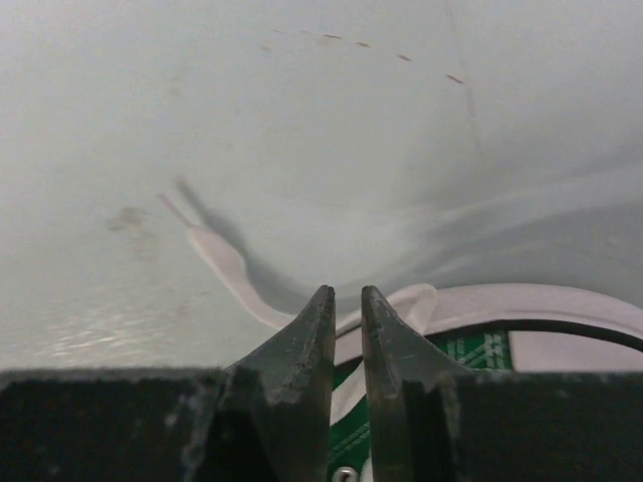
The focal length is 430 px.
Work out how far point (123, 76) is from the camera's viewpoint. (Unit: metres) 0.172 m from the camera.
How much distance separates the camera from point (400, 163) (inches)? The depth is 6.4 in.
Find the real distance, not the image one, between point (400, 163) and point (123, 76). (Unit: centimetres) My estimate is 11.3 cm.
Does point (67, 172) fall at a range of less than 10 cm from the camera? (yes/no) no
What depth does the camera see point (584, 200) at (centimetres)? Looks like 15.3 cm.
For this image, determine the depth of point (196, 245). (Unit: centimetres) Roughly 18.7 cm from the viewpoint.
